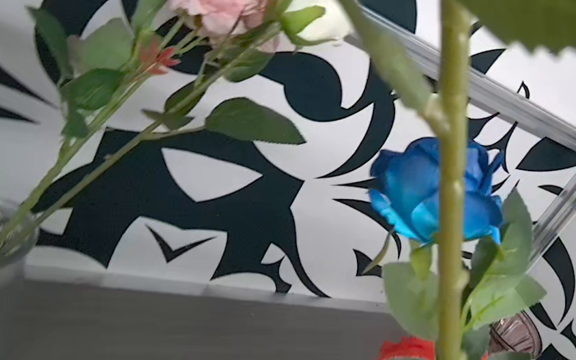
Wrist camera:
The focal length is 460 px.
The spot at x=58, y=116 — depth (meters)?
0.576 m from the camera.
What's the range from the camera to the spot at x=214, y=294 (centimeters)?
It's 71.4 cm away.
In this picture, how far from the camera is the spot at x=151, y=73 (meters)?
Looks like 0.410 m.
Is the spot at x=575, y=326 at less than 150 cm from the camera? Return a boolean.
true
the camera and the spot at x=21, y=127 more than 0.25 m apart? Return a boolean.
true
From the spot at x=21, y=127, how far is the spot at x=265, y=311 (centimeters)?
My estimate is 35.2 cm.
